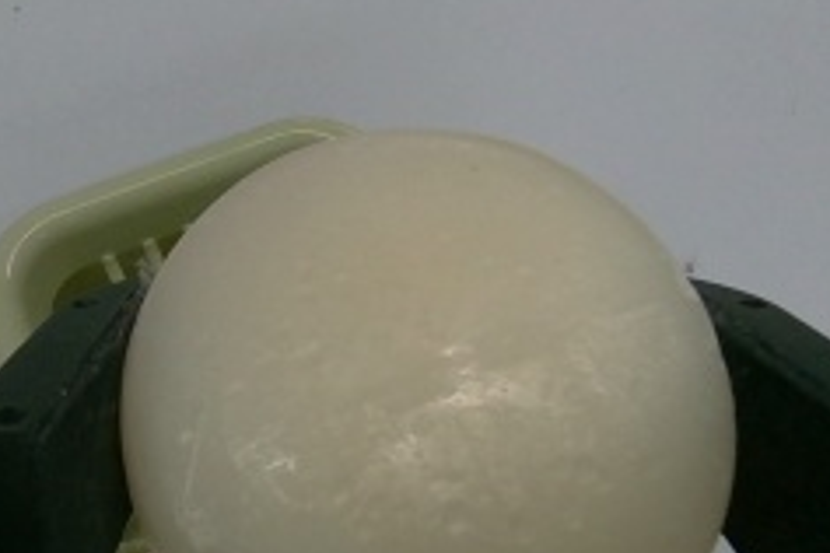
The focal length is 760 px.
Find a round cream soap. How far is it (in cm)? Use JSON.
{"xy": [432, 404], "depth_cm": 6.9}
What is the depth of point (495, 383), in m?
0.070
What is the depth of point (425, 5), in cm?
21.4
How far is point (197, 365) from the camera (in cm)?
7.5
